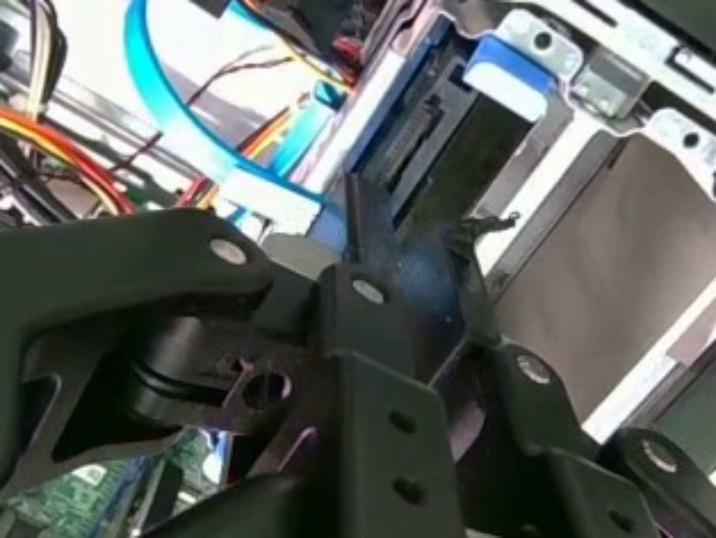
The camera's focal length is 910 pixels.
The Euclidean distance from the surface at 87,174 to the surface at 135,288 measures 18.0 centimetres.
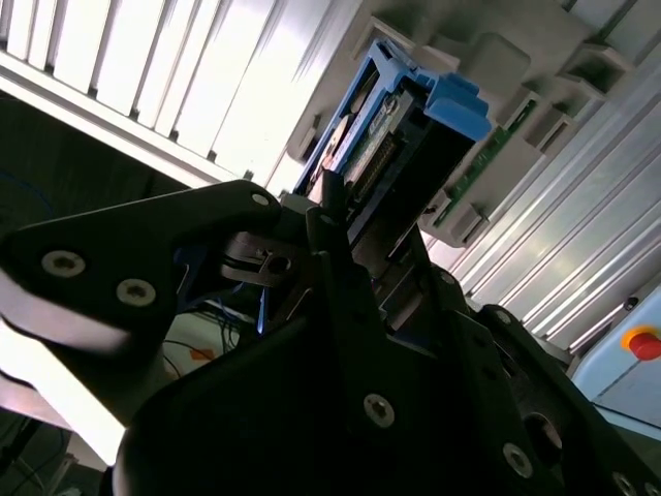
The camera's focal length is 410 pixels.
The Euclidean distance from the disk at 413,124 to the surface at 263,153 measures 28.6 centimetres.
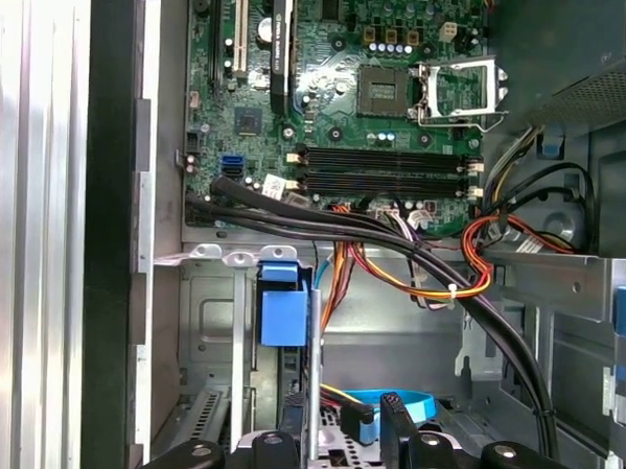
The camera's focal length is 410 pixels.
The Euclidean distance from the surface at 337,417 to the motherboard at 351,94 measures 26.0 centimetres.
